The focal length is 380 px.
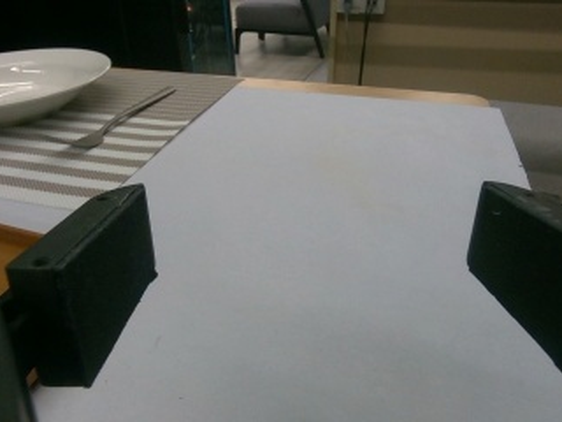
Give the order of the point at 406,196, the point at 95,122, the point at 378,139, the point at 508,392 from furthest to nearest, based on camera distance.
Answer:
the point at 95,122, the point at 378,139, the point at 406,196, the point at 508,392

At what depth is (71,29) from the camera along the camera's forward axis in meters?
1.251

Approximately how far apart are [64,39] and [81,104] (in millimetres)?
1069

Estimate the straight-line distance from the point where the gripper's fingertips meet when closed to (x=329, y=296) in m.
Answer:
0.083

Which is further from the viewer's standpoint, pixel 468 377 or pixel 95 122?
pixel 95 122

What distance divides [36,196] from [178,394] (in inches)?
7.73

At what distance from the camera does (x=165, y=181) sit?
27.9 cm

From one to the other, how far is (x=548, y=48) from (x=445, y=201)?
141.5cm

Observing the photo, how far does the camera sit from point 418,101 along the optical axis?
15.86 inches

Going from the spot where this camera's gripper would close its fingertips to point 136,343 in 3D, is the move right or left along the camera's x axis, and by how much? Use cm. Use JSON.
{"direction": "left", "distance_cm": 7.4}

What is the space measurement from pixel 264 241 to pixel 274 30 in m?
3.245

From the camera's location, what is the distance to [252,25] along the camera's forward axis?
10.118 feet

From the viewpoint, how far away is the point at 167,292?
0.192m

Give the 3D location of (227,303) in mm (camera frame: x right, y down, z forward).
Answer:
(-26, 45, 185)

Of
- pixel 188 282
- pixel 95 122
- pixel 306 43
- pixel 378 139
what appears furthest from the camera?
pixel 306 43

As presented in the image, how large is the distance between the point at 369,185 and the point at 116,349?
18.5 centimetres

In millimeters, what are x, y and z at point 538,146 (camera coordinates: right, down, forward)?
(1295, -323, 1896)

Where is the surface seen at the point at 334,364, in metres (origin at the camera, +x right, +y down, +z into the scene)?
(0.022, 0.063, 0.156)

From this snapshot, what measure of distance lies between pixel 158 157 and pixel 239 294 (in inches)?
6.58

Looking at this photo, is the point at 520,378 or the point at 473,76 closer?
the point at 520,378

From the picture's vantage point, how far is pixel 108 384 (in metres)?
0.153

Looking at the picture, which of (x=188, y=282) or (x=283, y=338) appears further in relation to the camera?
(x=188, y=282)

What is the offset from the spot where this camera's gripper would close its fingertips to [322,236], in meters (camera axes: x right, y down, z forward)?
(0.015, 0.008, 0.112)

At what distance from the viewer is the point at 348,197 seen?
0.841 feet

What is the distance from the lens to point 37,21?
3.873ft

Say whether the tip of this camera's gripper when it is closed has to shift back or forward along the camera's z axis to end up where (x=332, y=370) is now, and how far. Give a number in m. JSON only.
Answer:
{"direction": "forward", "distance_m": 0.042}

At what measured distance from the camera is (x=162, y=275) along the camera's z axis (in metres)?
0.202
